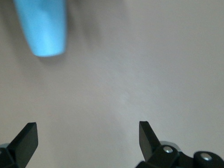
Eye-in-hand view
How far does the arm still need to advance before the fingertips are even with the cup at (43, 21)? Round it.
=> It's 11 cm.
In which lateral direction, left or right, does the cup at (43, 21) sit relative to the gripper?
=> It's left for the cup at (43, 21).
